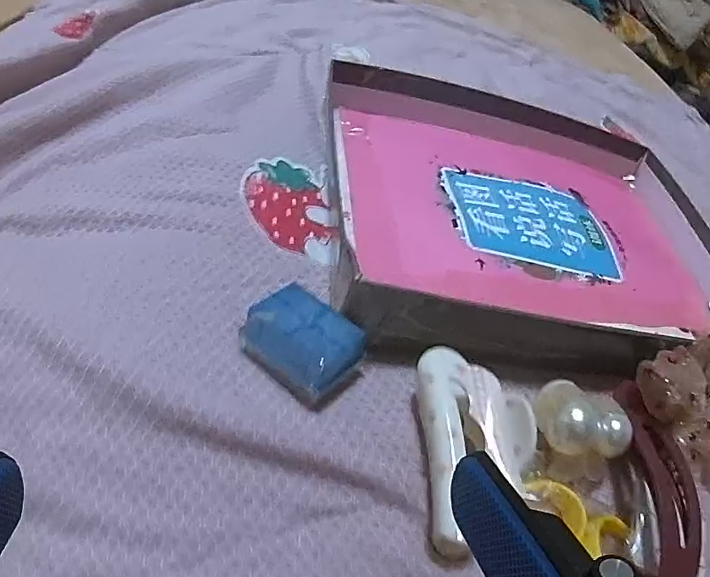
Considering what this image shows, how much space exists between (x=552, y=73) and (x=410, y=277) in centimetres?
46.1

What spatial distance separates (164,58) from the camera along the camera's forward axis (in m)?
0.35

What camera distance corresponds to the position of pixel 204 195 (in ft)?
0.87

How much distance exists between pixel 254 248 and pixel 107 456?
12.6 centimetres

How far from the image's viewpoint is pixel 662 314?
1.020 feet

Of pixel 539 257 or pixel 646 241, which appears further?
pixel 646 241

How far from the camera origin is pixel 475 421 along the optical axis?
7.34 inches

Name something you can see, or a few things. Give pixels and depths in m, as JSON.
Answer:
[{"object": "white clip", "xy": [445, 445], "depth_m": 0.180}]

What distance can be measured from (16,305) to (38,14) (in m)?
0.39

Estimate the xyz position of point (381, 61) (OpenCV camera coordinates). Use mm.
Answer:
(32, -203, 443)

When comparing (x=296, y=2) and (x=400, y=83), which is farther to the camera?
(x=296, y=2)

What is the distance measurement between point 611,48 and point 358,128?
81.1 centimetres

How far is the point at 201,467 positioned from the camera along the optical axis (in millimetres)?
169

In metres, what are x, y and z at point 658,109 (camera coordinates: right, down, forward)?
(0.465, -0.261, 0.649)

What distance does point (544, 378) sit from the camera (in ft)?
0.81

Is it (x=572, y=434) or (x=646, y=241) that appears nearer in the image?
(x=572, y=434)

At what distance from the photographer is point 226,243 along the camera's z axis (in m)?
0.25

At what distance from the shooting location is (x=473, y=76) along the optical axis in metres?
0.48
